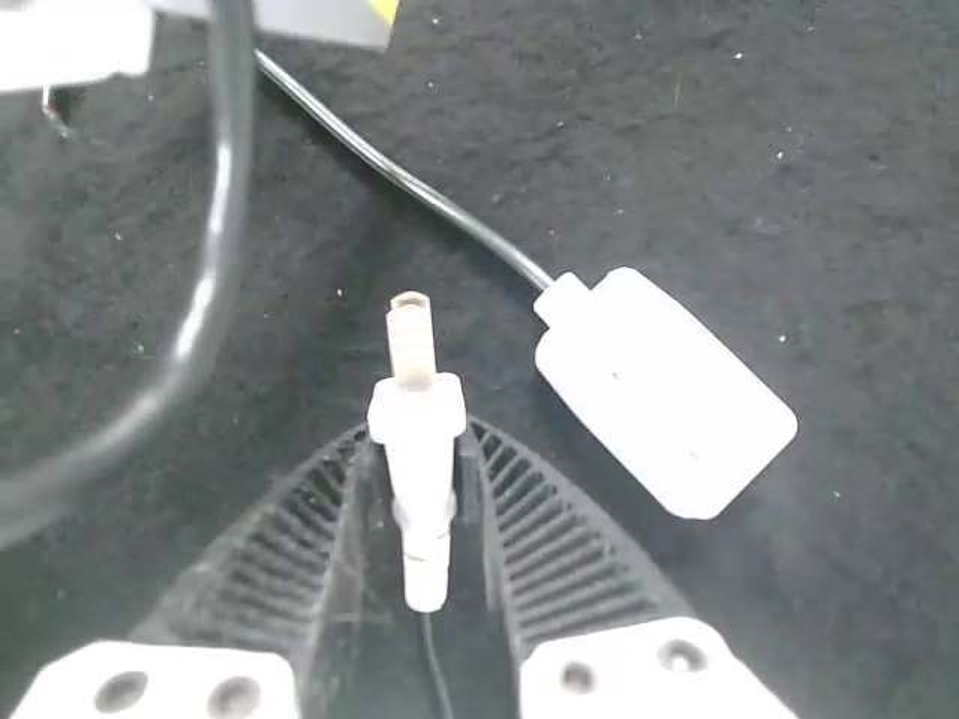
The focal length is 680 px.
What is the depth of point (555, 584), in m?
0.090
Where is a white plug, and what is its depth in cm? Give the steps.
Location: (645, 375)
Opposite edges: (553, 284), (750, 481)
Size in the image = √((750 − 553)² + (481 − 284)²) = 279 px
True size ≈ 5.6 cm
Depth = focal length × true size ÷ size in the image = 680 × 5.6 ÷ 279 = 13.6 cm
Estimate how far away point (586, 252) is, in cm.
16.1
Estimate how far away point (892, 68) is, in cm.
17.2
